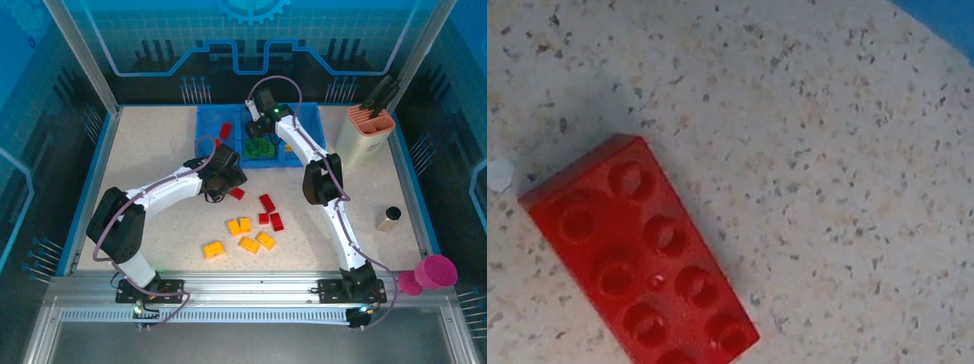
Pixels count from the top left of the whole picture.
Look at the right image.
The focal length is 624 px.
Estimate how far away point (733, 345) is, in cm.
16.3
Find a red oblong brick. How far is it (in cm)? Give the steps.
Position in the image: (640, 268)
Endpoints: (593, 305), (700, 233)
Apparent size = sqrt((700 - 593)^2 + (305 - 233)^2) = 129 px
Real size: about 3.1 cm
Distance from the camera = focal length * real size / apparent size = 624 * 3.1 / 129 = 15.0 cm
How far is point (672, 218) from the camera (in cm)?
15.0
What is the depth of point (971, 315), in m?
0.222
